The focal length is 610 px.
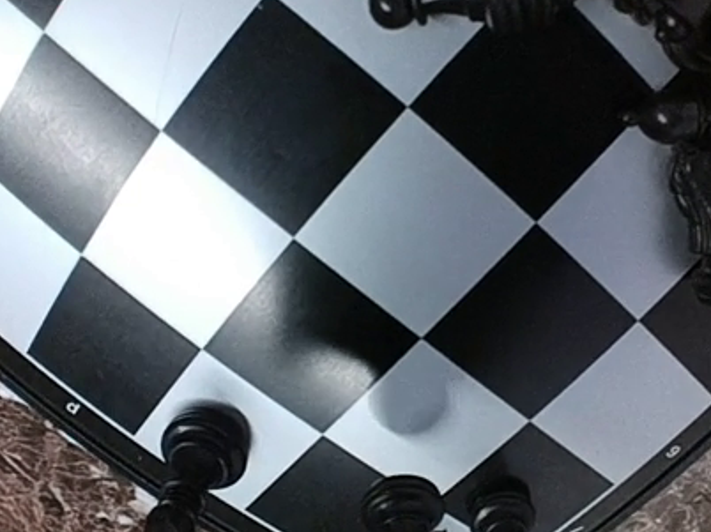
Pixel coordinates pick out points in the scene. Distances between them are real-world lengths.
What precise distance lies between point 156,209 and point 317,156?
33 mm

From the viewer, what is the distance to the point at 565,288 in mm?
112

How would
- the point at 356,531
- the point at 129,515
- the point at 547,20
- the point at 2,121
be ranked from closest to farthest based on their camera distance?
the point at 547,20 → the point at 2,121 → the point at 356,531 → the point at 129,515

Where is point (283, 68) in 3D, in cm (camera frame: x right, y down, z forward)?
(-1.3, -3.4, 10.0)

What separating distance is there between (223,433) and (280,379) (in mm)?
18

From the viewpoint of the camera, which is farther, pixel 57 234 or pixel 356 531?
pixel 356 531

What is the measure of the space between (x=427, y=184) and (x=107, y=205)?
0.201 ft

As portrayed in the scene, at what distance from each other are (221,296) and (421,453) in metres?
0.06

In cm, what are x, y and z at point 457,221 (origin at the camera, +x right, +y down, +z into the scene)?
(1.8, -0.8, 10.8)

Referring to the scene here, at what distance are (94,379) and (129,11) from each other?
78 mm

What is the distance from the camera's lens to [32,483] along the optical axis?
16.3 centimetres

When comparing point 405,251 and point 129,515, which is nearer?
point 405,251

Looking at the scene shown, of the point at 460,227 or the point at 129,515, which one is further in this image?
the point at 129,515

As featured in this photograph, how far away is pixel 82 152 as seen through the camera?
0.353 ft

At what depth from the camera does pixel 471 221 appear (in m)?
0.11

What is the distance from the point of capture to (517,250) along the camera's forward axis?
109mm

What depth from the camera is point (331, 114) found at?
0.10 m

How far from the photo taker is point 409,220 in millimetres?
109

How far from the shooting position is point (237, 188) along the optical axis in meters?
0.11

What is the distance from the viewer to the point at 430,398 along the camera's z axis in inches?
4.82

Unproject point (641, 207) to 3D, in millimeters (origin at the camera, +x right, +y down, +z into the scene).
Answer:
(54, -11, 105)

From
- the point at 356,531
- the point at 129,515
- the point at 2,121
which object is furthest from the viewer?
the point at 129,515

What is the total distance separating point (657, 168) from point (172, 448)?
112 mm
